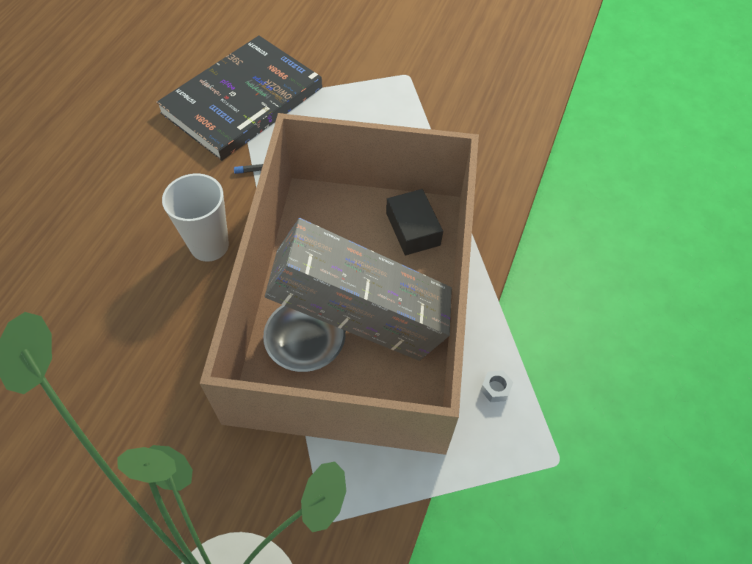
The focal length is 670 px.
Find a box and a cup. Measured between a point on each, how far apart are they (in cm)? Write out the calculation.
Box: at (360, 291), depth ≈ 72.9 cm
Cup: at (197, 203), depth ≈ 87.3 cm
Gap across the image ≈ 24.2 cm
Depth gap = 87.3 - 72.9 = 14.4 cm
Straight-line distance = sqrt(gap across the image^2 + depth gap^2) = sqrt(24.2^2 + 14.4^2) = 28.2 cm
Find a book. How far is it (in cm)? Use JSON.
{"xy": [239, 96], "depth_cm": 102.3}
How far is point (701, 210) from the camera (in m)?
1.82
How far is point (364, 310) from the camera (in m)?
0.74
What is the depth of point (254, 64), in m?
1.06
